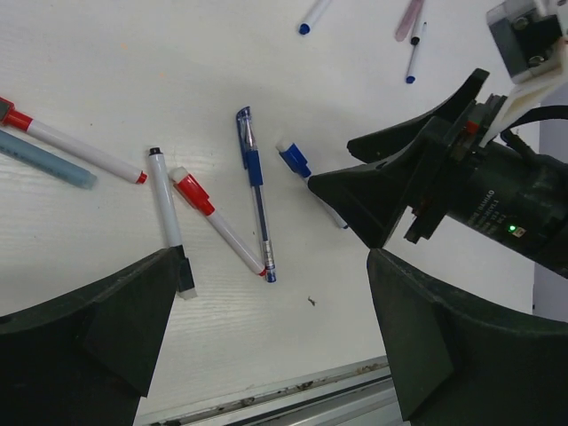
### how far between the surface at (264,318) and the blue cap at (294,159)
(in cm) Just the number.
14.1

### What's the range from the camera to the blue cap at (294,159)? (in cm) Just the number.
30.5

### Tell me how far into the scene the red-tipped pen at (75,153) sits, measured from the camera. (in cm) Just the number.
21.5

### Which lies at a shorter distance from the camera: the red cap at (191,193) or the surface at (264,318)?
red cap at (191,193)

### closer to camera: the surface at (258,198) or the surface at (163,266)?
surface at (163,266)

